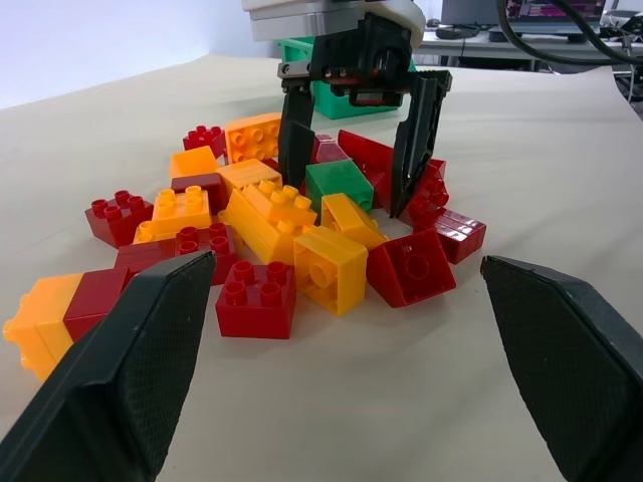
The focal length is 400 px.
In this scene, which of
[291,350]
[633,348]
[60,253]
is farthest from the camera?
[60,253]

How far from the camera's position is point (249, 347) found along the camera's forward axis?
0.555 feet

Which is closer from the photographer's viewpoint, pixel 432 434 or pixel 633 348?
pixel 633 348

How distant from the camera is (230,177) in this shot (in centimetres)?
24.5

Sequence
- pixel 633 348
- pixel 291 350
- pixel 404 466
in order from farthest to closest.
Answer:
pixel 291 350 → pixel 404 466 → pixel 633 348

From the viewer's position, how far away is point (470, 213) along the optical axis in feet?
0.874

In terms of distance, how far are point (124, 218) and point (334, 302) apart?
0.140m

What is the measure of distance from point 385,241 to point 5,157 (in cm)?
39.5

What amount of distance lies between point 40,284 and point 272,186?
118mm

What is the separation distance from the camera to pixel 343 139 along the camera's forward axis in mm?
305

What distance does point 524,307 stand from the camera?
8.3 cm

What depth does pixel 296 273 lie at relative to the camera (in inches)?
7.76

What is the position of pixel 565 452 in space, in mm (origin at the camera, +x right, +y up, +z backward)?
(44, -38, -71)

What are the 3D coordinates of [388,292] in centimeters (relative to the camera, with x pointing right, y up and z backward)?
(3.2, -2.4, -19.1)

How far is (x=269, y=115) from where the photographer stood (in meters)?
0.300

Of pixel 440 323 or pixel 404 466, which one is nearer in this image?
pixel 404 466

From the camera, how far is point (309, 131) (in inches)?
10.33

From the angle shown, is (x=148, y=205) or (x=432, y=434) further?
(x=148, y=205)

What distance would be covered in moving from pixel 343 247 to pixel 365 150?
5.02 inches

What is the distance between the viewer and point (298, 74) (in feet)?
0.784

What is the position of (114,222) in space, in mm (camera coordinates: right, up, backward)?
(-123, 12, -232)

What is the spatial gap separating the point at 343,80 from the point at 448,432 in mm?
181

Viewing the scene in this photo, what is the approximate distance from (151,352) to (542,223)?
258 millimetres
